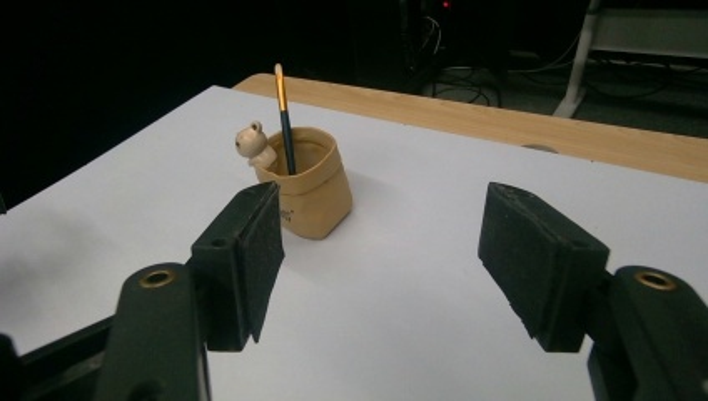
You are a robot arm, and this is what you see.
(1) Estimate the true distance between the surface at x=456, y=348 and the surface at x=284, y=281.
Solution: about 0.147 metres
(2) What's the distance to the surface at x=526, y=89 from the camera position?
Solution: about 1.728 metres
(3) What's the range from the camera to the surface at x=456, y=348?
Solution: about 0.239 metres
(4) Depth of the surface at x=680, y=91 from the viewer?
Solution: about 1.514 metres
(5) How far does the camera sit from the surface at x=137, y=84?
Solution: about 0.874 metres
(6) Estimate how far from the lens the surface at x=485, y=94 is.
Solution: about 1.763 metres
